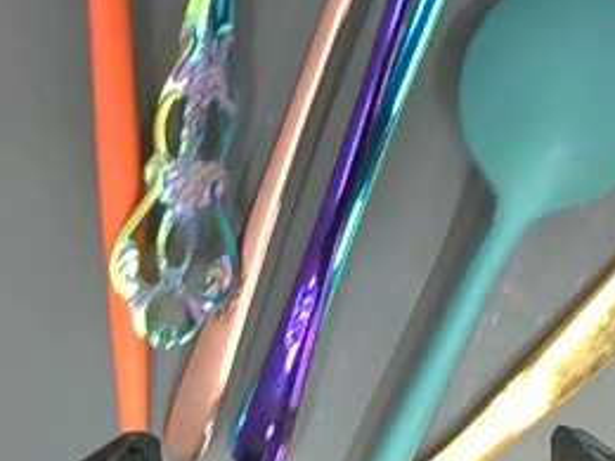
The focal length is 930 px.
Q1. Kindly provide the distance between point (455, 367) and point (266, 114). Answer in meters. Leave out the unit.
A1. 0.068

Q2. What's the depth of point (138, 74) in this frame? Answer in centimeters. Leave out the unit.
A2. 18.7

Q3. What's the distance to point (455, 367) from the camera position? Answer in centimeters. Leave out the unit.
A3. 20.1

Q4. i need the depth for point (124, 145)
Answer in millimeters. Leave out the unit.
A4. 186

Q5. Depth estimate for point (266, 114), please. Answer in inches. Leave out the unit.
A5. 7.5

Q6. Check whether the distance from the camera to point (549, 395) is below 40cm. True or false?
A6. true

